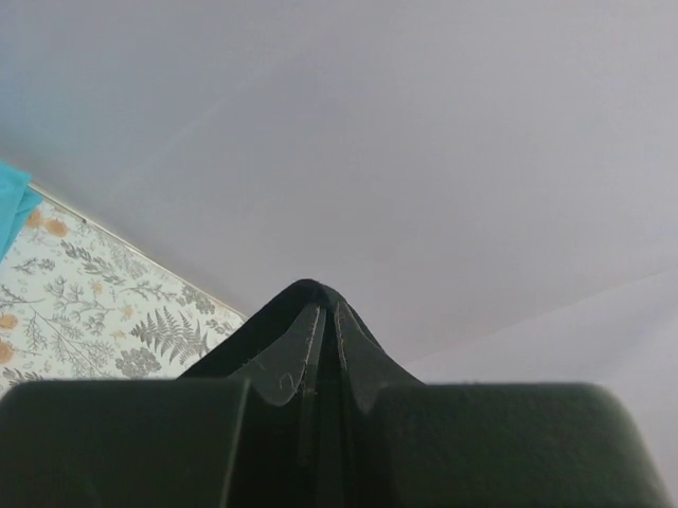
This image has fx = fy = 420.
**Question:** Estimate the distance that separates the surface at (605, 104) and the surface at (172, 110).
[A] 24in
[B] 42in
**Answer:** A

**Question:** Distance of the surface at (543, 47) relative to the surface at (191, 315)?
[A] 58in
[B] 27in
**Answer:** B

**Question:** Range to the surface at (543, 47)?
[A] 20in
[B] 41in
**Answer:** A

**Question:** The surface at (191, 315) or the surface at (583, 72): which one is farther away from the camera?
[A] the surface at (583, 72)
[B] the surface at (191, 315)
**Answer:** B

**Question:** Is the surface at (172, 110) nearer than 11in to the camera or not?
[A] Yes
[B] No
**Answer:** B

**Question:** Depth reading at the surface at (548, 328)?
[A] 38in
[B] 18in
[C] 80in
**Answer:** A

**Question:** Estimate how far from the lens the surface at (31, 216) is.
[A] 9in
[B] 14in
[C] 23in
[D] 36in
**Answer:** C

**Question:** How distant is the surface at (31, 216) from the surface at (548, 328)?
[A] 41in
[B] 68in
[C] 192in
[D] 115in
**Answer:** A

